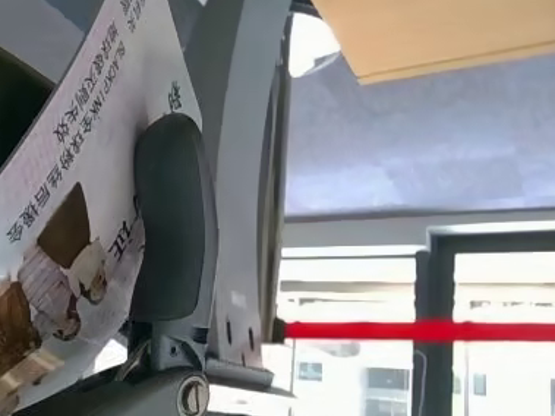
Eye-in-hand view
* **depth at point column 431, row 283:** 12 ft.
* **point column 403, row 281 / point column 237, row 365 distance:** 9 ft.
* **range to point column 438, row 371:** 11 ft.
* **estimated depth of point column 403, row 281:** 13 ft.
* **point column 432, row 13 camera range:** 2 ft.
